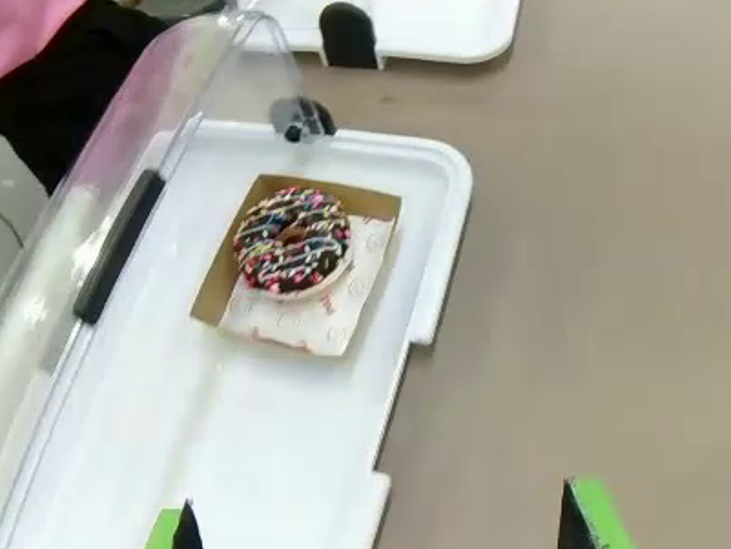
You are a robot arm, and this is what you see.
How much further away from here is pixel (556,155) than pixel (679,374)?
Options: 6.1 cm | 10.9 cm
10.9 cm
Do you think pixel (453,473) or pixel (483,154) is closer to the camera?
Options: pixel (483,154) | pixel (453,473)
pixel (453,473)
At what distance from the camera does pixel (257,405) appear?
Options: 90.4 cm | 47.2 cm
47.2 cm
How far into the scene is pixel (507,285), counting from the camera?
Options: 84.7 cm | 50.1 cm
50.1 cm
